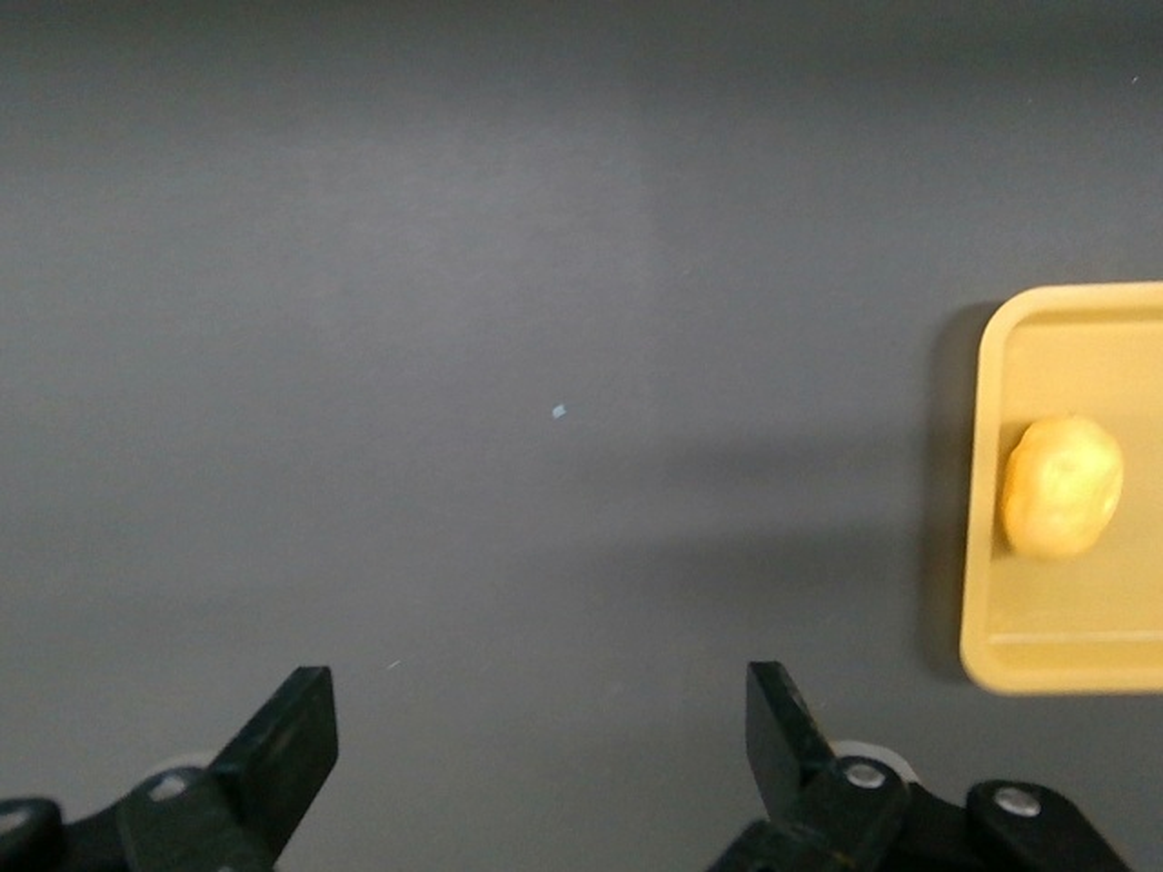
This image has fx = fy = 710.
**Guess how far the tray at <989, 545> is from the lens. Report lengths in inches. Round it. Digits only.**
17

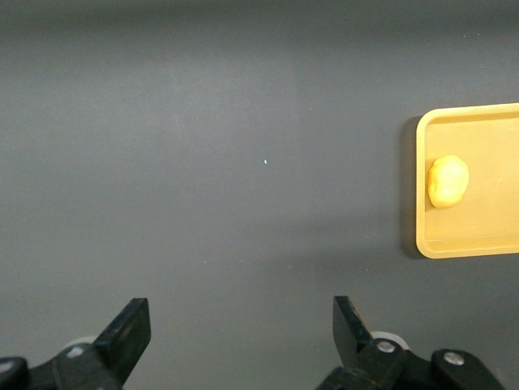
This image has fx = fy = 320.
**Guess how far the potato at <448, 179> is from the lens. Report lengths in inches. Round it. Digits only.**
20

